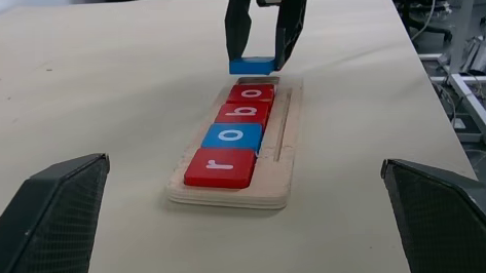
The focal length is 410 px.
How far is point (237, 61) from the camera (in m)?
0.323
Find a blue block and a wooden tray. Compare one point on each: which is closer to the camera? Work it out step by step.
Blue block: at (243, 137), depth ≈ 23.1 cm
Wooden tray: at (268, 193), depth ≈ 19.0 cm
Compare the depths: 19.0 < 23.1
Closer to the camera: wooden tray
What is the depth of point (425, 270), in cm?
8.2
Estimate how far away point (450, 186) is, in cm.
7.4
